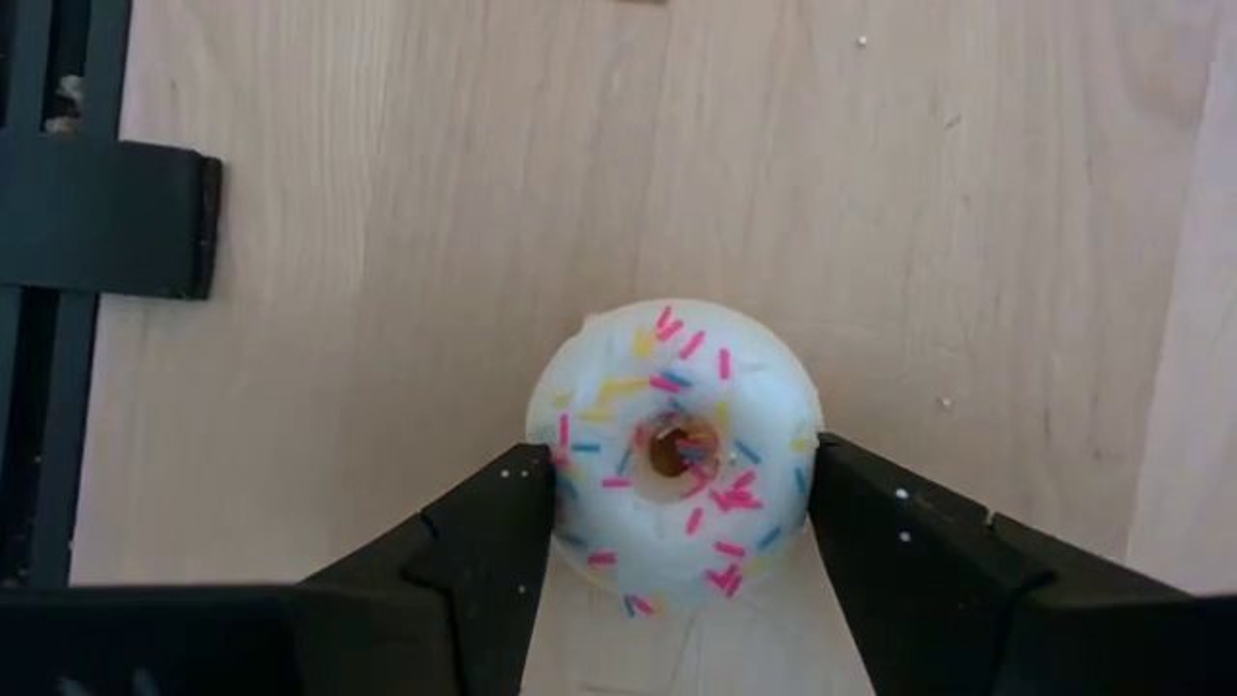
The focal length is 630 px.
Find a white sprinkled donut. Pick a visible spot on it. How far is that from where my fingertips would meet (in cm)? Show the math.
Where the fingertips would meet: at (683, 459), depth: about 10.9 cm
White sprinkled donut: at (677, 418), depth: about 9.7 cm
Forward = object depth - fingertip depth = 9.7 - 10.9 = -1.2 cm
Right of the fingertips: about -0.2 cm
Down from the fingertips: about -0.8 cm
Total distance = sqrt(forward^2 + right^2 + down^2) = sqrt((-1.2)^2 + (-0.2)^2 + (-0.8)^2) = 1.5 cm
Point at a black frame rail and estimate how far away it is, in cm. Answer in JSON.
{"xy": [109, 203], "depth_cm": 10.1}
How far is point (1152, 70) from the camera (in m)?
0.102
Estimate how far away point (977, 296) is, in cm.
10.4
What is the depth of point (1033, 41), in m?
0.102
